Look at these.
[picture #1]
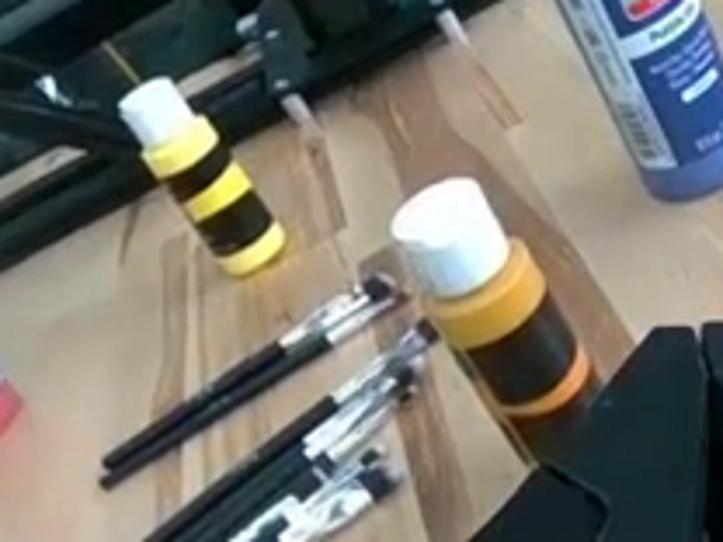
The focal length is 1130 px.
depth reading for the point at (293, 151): 68.2 cm
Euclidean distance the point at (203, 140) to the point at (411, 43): 22.1 cm
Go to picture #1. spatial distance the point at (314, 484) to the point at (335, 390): 5.5 cm
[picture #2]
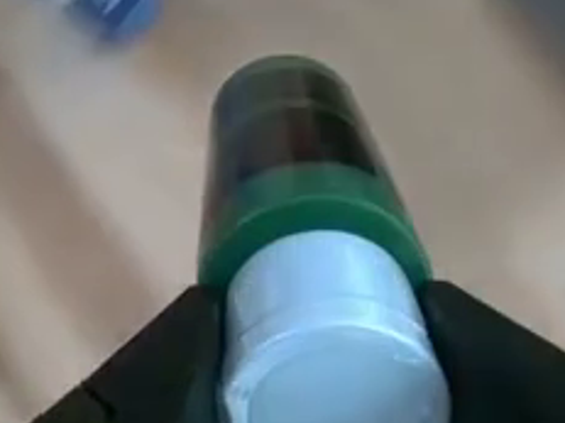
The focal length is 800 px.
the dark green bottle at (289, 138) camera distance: 12.7 cm
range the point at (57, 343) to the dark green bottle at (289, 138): 25.4 cm
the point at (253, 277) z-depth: 10.0 cm
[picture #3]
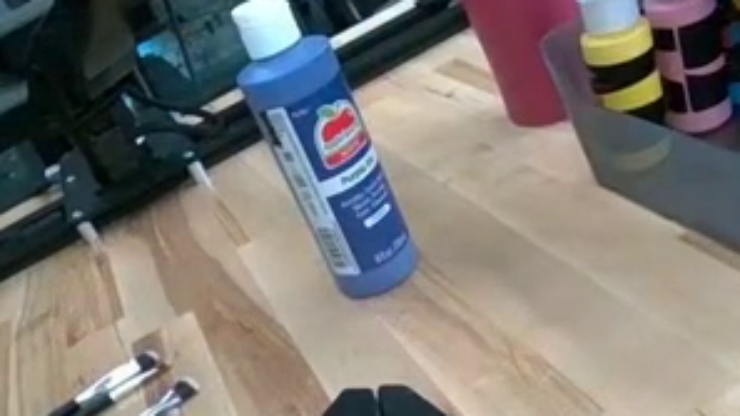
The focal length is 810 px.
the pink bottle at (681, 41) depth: 43.6 cm
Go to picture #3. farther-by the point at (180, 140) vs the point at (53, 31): 10.4 cm
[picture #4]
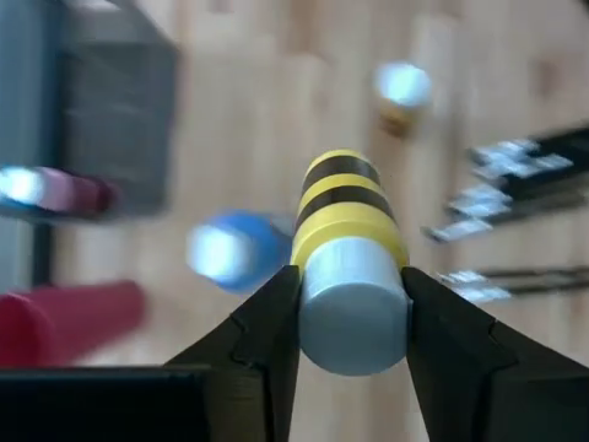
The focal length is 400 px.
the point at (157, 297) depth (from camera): 40.3 cm
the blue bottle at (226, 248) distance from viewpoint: 21.2 cm
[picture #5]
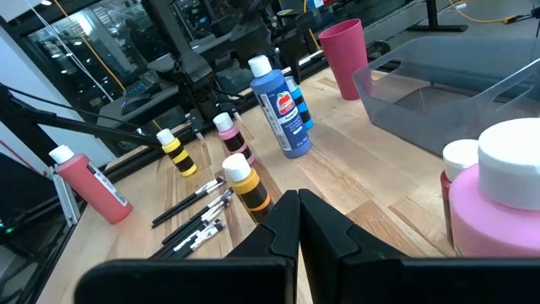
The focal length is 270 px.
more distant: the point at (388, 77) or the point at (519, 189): the point at (388, 77)
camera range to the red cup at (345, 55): 48.0 cm
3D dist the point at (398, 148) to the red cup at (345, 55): 20.4 cm
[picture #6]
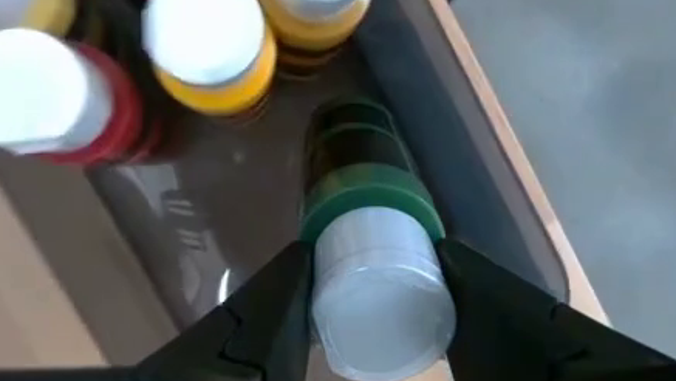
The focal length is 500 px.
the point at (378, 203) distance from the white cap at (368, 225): 1.0 cm
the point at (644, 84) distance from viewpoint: 118.7 cm
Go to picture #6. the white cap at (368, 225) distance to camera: 9.5 cm
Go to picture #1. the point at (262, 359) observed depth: 49.7 cm
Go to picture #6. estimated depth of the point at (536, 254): 22.0 cm
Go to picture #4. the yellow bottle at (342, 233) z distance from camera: 10.2 cm
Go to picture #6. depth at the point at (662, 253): 122.2 cm
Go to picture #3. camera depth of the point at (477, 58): 70.2 cm
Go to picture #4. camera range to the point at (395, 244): 10.2 cm
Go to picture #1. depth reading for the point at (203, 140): 54.2 cm
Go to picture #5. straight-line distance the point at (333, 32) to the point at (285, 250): 53.0 cm
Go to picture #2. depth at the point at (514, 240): 32.6 cm
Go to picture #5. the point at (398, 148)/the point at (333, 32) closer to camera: the point at (398, 148)
